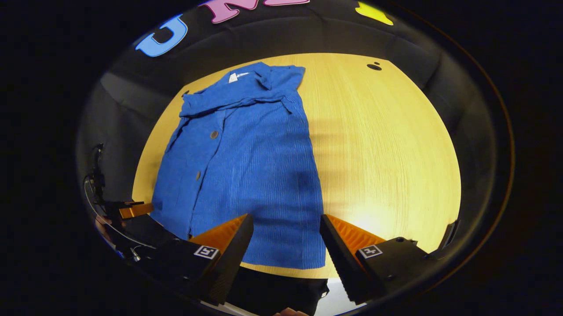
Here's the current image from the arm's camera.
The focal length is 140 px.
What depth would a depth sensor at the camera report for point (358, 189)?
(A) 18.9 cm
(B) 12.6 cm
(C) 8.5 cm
(A) 18.9 cm
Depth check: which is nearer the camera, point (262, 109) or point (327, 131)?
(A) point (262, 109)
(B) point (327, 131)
(B) point (327, 131)
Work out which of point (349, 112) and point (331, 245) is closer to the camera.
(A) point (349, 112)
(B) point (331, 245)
(B) point (331, 245)
